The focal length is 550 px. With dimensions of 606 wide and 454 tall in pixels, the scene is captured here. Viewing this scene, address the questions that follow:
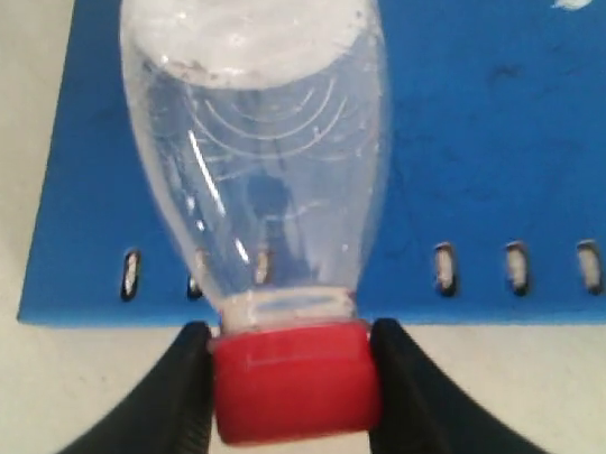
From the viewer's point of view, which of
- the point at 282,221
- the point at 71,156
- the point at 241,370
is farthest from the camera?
the point at 71,156

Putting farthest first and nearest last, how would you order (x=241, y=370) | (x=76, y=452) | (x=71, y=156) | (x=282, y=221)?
(x=71, y=156), (x=282, y=221), (x=241, y=370), (x=76, y=452)

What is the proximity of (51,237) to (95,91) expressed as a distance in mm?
49

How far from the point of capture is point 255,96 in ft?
0.491

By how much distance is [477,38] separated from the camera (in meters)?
0.176

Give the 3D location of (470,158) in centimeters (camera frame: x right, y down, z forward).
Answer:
(4.9, -2.0, 16.4)

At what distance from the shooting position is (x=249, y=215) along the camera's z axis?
0.432 feet

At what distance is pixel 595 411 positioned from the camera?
0.167 meters

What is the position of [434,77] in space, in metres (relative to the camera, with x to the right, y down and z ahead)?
(0.041, -0.047, 0.173)

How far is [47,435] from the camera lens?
0.565ft

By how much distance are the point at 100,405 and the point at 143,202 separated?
0.214 ft

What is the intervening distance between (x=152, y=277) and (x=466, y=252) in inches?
3.52

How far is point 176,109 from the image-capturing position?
15.1 cm

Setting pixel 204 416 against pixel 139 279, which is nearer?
pixel 204 416

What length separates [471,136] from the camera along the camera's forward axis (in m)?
0.166

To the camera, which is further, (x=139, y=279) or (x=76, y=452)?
(x=139, y=279)

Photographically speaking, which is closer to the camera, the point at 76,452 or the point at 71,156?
the point at 76,452

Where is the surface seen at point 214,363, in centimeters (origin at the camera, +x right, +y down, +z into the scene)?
(-1.6, 2.5, 10.2)

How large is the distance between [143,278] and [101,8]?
0.311 feet

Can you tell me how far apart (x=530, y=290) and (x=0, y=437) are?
0.164 metres

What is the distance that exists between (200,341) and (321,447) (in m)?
0.080

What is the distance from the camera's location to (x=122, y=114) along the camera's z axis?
0.173 meters

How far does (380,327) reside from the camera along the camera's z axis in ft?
0.369
